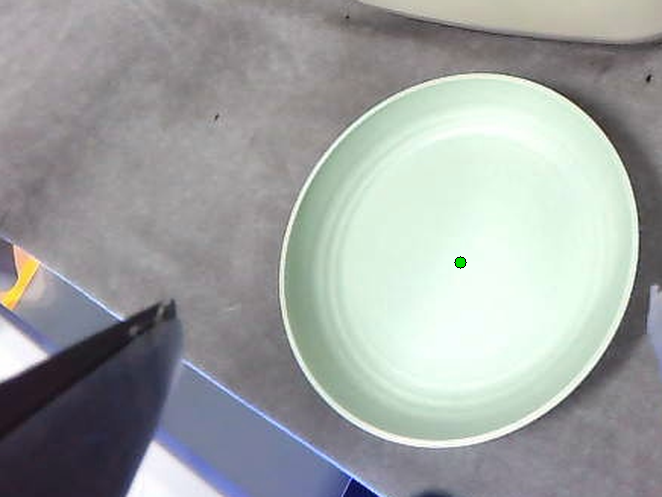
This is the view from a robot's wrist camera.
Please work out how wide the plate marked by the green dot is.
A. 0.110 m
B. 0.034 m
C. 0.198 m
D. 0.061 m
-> C
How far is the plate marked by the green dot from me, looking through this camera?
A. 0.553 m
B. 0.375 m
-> B
